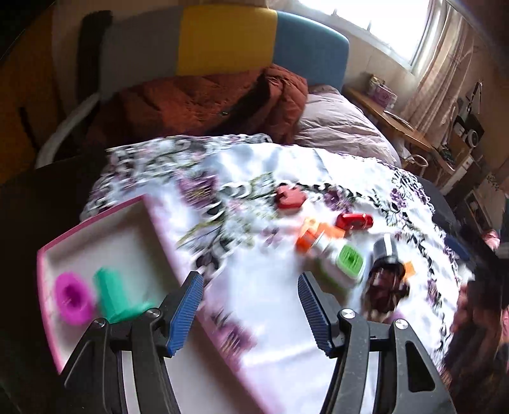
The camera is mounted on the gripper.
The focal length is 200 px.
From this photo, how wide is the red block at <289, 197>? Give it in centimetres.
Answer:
About 3.3 centimetres across.
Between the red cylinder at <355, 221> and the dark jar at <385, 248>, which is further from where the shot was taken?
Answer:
The red cylinder is farther.
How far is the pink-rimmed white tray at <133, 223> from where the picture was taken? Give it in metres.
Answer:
Roughly 0.221 metres.
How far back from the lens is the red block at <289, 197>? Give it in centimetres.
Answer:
Roughly 27.7 centimetres from the viewpoint.
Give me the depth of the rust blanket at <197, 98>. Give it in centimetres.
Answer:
50.2 centimetres or so.
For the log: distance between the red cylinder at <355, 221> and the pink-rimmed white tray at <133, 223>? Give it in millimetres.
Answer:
Estimated: 319 millimetres.
